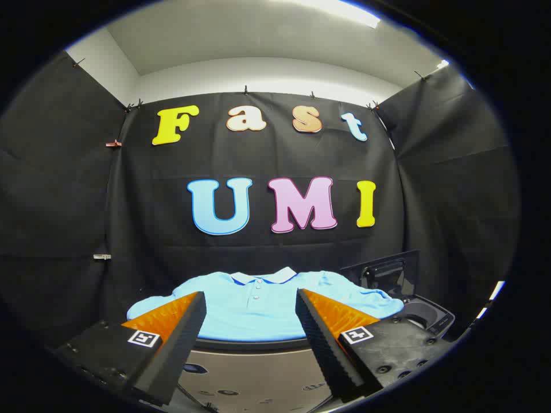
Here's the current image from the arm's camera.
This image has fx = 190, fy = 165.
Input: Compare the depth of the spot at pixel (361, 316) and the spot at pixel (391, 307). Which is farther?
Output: The spot at pixel (391, 307).
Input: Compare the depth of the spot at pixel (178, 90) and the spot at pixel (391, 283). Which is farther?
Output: The spot at pixel (178, 90).
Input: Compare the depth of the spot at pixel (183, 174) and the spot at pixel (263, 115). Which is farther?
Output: The spot at pixel (263, 115).
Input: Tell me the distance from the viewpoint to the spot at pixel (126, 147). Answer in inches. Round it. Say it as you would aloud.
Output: Thirty-one inches.
